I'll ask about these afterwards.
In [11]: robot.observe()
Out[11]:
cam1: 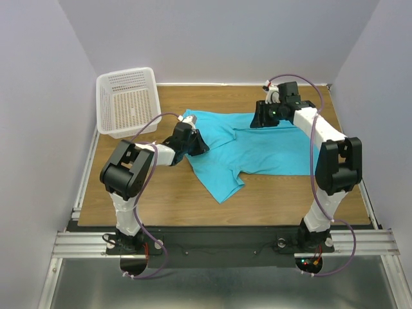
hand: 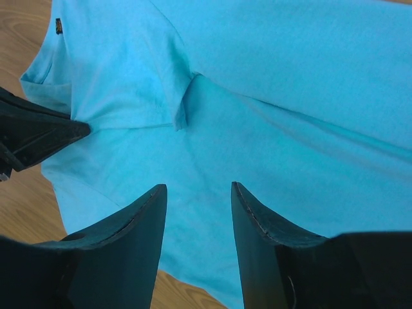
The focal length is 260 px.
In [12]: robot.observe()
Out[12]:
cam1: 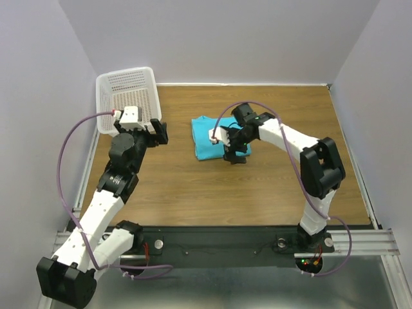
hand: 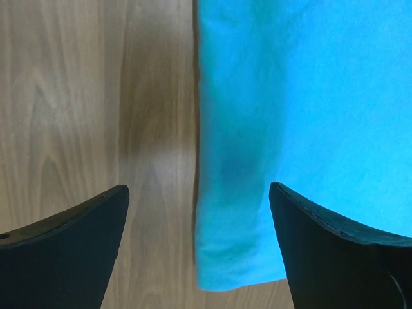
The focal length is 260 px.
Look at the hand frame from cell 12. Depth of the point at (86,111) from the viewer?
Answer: 6.2 inches
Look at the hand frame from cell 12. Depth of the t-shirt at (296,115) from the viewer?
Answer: 6.4 inches
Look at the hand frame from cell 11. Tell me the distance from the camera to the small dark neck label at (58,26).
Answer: 11.7 inches
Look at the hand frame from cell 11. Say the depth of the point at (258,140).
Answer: 9.2 inches
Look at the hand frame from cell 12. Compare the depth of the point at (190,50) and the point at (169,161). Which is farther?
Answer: the point at (169,161)
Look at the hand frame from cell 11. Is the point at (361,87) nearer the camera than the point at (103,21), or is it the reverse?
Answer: the point at (361,87)
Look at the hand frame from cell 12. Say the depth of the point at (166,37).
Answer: 5.8 inches
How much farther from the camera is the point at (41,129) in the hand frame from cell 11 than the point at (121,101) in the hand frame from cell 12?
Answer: 4.3 inches
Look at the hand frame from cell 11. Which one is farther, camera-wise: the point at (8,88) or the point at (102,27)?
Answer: the point at (8,88)
